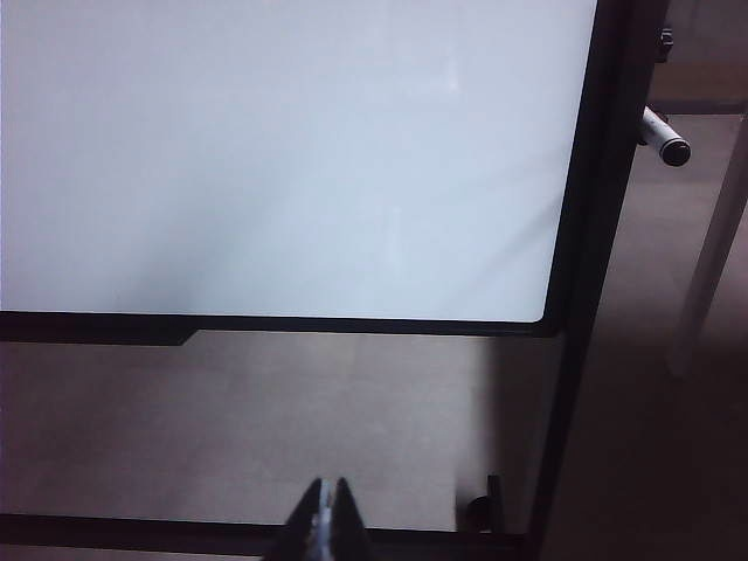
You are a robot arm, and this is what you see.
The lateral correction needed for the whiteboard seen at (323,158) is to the left.
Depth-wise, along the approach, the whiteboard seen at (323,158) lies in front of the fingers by 314 mm.
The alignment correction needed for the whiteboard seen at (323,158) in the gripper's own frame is 40 mm left and 46 mm down.
